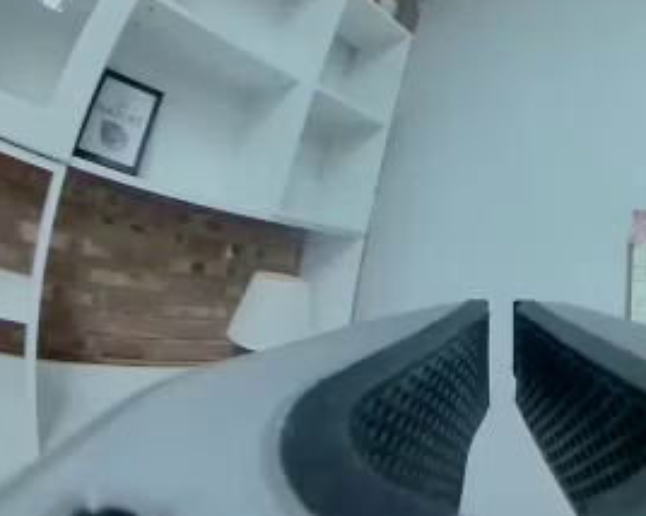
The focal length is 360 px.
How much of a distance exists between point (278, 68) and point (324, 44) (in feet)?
0.449

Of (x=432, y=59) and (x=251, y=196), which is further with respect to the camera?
(x=432, y=59)

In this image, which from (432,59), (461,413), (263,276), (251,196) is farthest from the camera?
(432,59)

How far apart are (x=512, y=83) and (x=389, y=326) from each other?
1.234 meters

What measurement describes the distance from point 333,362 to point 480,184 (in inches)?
45.02

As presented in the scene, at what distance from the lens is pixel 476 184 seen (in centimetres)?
111.0

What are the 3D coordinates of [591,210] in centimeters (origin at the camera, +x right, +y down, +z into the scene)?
(70.5, -8.5, 80.9)

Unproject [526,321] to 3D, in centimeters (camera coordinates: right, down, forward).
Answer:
(5.4, 2.1, 9.6)

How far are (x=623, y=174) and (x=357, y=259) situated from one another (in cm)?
77.3

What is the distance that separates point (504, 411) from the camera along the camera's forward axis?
0.933m

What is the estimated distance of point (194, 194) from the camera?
0.771 metres

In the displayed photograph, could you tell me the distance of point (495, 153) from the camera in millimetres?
1057

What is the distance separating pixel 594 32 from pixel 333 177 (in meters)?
0.983

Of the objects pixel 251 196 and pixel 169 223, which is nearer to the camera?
pixel 251 196

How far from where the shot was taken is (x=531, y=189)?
3.127 ft

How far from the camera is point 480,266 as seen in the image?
1084 mm

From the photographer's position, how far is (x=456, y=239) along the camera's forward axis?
3.798 feet

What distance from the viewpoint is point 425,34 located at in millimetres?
1358

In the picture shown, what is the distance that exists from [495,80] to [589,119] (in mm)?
397

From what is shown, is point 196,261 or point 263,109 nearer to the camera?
point 263,109

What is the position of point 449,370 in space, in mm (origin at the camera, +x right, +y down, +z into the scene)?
(30, 31, 96)

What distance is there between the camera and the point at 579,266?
841 mm

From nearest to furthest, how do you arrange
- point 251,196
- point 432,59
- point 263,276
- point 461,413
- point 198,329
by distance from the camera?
point 461,413
point 251,196
point 263,276
point 198,329
point 432,59
